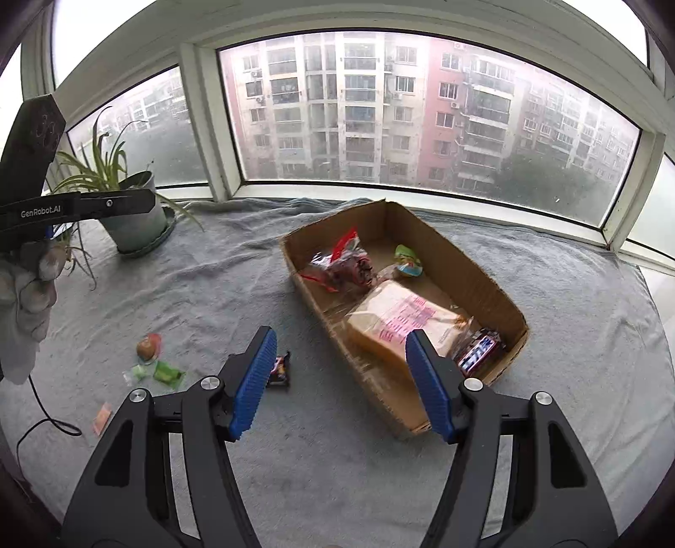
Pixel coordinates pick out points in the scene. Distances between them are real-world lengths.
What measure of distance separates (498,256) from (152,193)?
1.429ft

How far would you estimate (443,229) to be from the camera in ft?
1.315

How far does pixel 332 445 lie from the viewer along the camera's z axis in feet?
0.643

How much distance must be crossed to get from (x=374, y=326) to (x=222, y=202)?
14.90 inches

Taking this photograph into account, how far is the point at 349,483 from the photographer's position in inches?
6.64

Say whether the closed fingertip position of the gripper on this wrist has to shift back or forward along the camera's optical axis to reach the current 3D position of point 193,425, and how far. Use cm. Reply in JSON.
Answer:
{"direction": "back", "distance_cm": 7.7}

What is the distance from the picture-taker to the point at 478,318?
267 millimetres

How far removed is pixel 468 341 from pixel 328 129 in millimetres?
374

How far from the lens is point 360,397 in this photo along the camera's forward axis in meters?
0.228

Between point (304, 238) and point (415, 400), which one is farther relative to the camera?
point (304, 238)

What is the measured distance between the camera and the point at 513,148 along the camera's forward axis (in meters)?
0.337

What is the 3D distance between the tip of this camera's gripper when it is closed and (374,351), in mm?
122

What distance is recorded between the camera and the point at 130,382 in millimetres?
222

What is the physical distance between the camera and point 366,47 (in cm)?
27.8

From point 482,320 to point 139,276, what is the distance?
1.683ft

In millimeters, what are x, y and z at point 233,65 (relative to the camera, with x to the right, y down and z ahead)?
(-177, -337, 312)

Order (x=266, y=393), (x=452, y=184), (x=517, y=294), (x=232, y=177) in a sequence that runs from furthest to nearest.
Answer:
1. (x=232, y=177)
2. (x=452, y=184)
3. (x=517, y=294)
4. (x=266, y=393)

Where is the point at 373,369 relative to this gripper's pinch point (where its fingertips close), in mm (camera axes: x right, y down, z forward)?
(33, 65, 111)

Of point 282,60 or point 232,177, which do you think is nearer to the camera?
point 282,60

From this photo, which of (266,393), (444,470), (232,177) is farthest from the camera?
(232,177)

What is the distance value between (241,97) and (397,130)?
10.76 inches

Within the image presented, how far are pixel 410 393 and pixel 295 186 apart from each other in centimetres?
39.5

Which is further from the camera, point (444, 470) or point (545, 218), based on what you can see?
point (545, 218)

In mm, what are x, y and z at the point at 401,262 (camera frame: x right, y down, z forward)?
(77, -5, 314)

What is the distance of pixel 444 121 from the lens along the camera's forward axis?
1.124 ft

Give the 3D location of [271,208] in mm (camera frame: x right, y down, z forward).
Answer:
(-120, -103, 450)

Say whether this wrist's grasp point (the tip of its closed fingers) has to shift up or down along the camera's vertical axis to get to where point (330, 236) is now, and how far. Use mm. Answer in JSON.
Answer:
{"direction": "up", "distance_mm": 76}
